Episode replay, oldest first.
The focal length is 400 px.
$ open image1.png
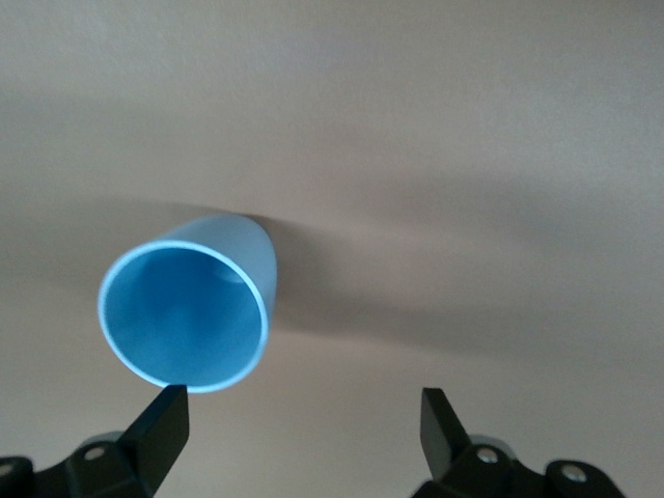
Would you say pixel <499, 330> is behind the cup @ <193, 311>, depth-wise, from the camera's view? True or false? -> true
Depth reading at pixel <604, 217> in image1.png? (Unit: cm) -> 27.5 cm
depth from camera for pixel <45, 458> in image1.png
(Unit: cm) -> 33.8 cm
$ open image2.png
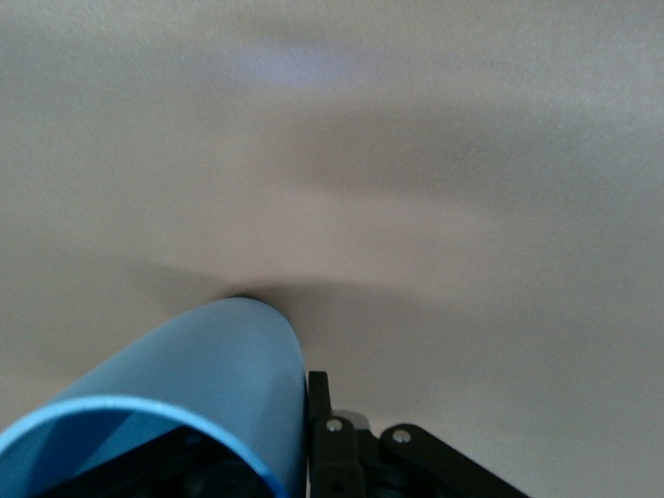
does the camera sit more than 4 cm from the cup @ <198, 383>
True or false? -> true
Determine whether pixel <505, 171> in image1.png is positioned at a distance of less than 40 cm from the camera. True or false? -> true
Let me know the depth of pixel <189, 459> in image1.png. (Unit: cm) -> 33.9 cm
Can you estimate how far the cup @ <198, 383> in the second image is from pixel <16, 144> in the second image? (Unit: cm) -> 13.3 cm
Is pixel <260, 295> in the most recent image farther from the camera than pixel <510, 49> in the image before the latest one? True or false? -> false
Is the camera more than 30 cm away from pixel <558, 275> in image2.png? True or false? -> false
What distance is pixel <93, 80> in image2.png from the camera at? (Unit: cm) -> 14.8 cm
